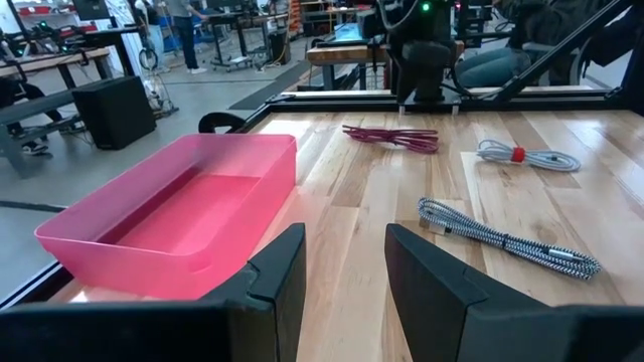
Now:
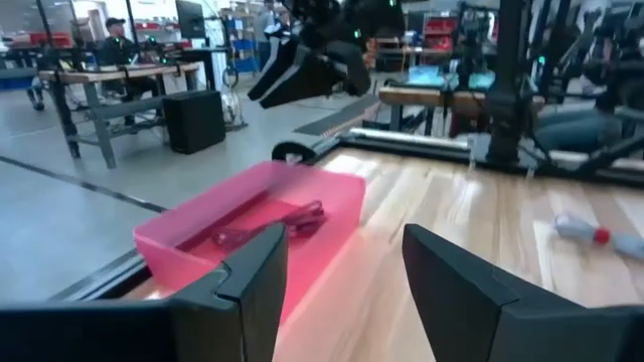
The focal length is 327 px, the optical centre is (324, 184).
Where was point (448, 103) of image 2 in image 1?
[376, 56]
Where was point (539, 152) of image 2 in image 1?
[460, 89]
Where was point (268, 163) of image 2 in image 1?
[193, 136]
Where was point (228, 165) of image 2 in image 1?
hidden
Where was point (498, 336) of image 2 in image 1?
on the gripper
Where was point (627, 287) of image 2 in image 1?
[542, 195]
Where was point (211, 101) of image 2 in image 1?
[131, 87]
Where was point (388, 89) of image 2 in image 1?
[316, 50]
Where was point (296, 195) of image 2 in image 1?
[229, 166]
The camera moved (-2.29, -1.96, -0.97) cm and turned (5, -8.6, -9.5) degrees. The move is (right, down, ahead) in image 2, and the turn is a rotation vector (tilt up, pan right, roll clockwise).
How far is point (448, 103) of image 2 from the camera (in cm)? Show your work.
Same point in image 1: (376, 56)
Lens distortion: small
Corrected for the turn = (376, 56) rotated by (-5, 8.6, 9.5) degrees = (444, 98)
Disparity in y = 98 - 103 = -5 px, too small to triangulate
Depth: about 157.9 cm
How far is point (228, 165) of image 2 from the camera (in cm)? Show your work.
Same point in image 1: hidden, so can't triangulate
Depth: about 301.5 cm
